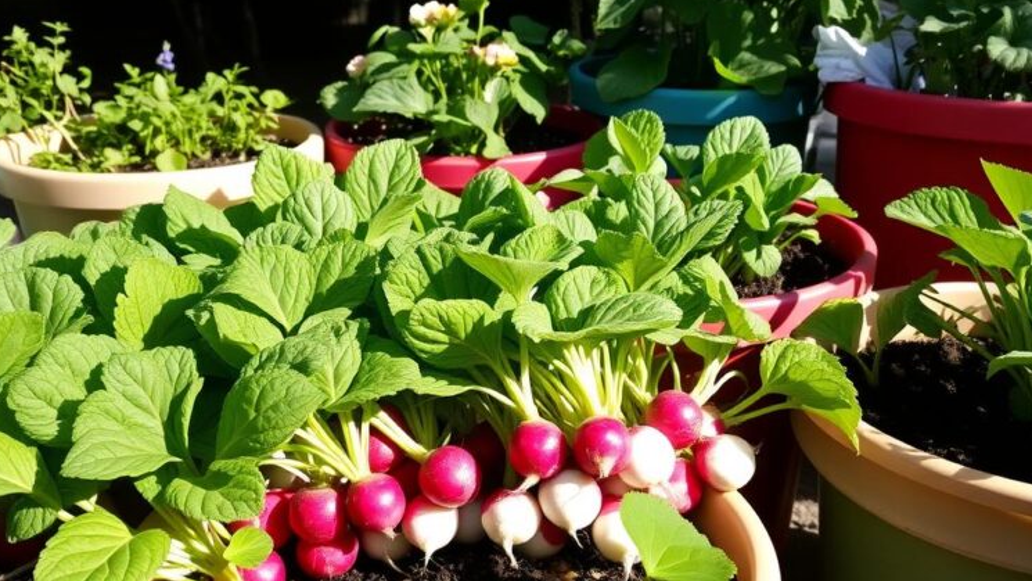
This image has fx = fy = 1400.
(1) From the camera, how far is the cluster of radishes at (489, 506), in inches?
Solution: 33.5 inches
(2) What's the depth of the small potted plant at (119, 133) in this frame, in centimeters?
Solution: 142.3 centimeters
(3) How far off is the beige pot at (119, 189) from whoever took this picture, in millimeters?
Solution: 1238 millimeters
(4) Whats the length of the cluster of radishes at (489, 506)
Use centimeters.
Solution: 32.0 centimeters
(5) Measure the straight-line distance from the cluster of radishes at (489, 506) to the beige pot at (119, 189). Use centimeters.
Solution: 56.0 centimeters
